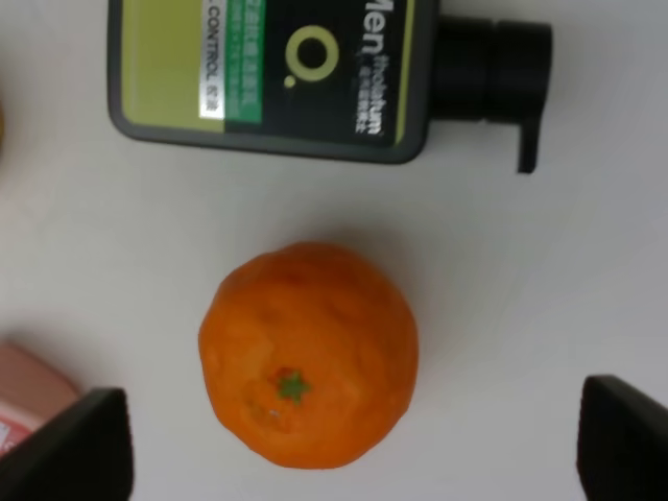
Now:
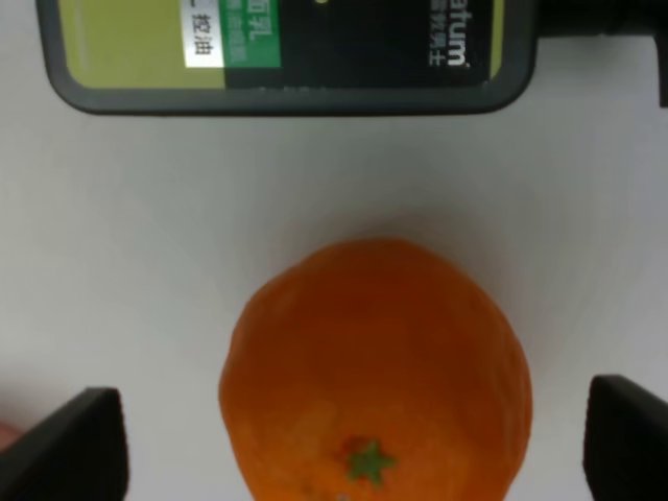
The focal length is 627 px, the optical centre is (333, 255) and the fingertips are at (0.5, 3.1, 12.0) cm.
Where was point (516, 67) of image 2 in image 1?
[413, 137]
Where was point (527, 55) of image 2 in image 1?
[421, 130]
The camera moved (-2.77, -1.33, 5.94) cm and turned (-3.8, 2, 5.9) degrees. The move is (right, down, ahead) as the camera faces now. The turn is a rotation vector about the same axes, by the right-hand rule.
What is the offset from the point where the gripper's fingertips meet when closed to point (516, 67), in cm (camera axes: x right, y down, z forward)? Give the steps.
Match in image 1: (413, 137)
Lens distortion: small
Corrected for the turn = (413, 137) rotated by (3.8, -2, -5.9) degrees = (377, 87)
Disparity in x = 377 - 516 = -139 px
Pixels from centre = 377 - 333 = 44 px
Depth = (focal length × move right - pixels from centre × move ahead) / disparity = (627 × (-2.77) - 44 × 5.94) / (-139) = (-1736.79 - 261.36) / (-139) = -1998.15 / (-139) = 14.4 cm
Right of the camera = (x - centre x) × depth / focal length = (516 - 333) × 14.4 / 627 = 4.2 cm
Down from the camera = (y - centre y) × depth / focal length = (67 - 255) × 14.4 / 627 = -4.3 cm
From the fingertips = (right, down, depth) - fingertips = (4.2, -4.3, 14.4) - (0.5, 3.1, 12.0) = (3.7, -7.4, 2.4) cm
If I closed now, would that point be between the fingertips? no
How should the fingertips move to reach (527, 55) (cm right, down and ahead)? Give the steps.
Match in image 1: (421, 130)
Lens distortion: small
Corrected for the turn = (421, 130) rotated by (3.8, -2, -5.9) degrees = (384, 79)
Disparity in x = 384 - 527 = -143 px
Pixels from centre = 384 - 333 = 51 px
Depth = (focal length × move right - pixels from centre × move ahead) / disparity = (627 × (-2.77) - 51 × 5.94) / (-143) = (-1736.79 - 302.94) / (-143) = -2039.73 / (-143) = 14.3 cm
Right of the camera = (x - centre x) × depth / focal length = (527 - 333) × 14.3 / 627 = 4.4 cm
Down from the camera = (y - centre y) × depth / focal length = (55 - 255) × 14.3 / 627 = -4.6 cm
From the fingertips = (right, down, depth) - fingertips = (4.4, -4.6, 14.3) - (0.5, 3.1, 12.0) = (3.9, -7.7, 2.3) cm
If I closed now, would that point be between the fingertips? no
